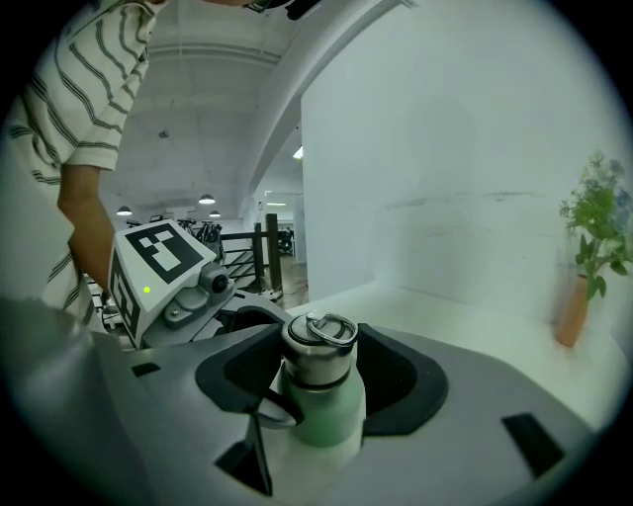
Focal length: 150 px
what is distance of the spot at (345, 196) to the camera About 26.3in.
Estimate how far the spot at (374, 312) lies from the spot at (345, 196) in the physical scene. About 20.7in.
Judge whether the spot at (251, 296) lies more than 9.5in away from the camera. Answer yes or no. No.
